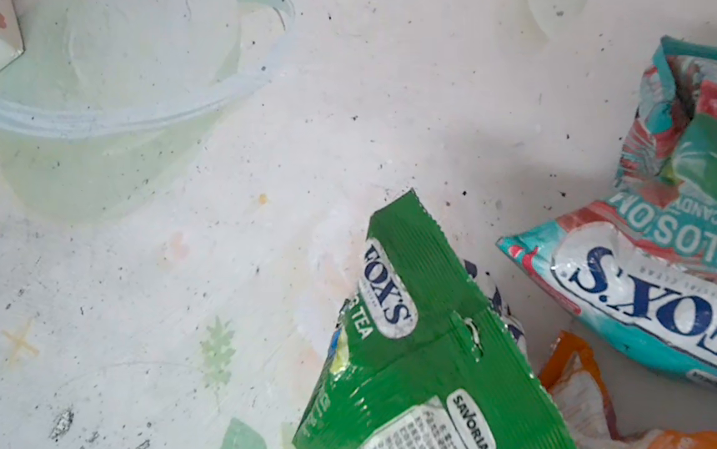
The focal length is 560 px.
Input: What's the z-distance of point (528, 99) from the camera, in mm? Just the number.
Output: 287
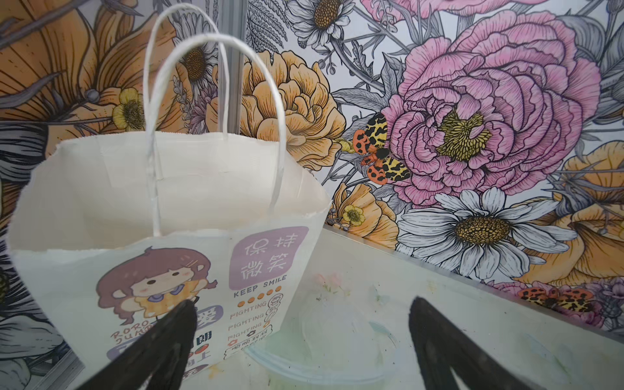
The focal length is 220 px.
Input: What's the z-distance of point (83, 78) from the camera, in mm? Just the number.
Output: 236
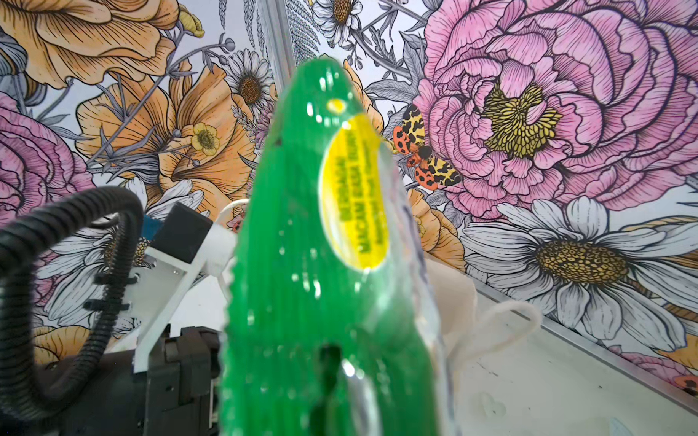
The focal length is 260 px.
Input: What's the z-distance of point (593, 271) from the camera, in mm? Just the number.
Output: 401
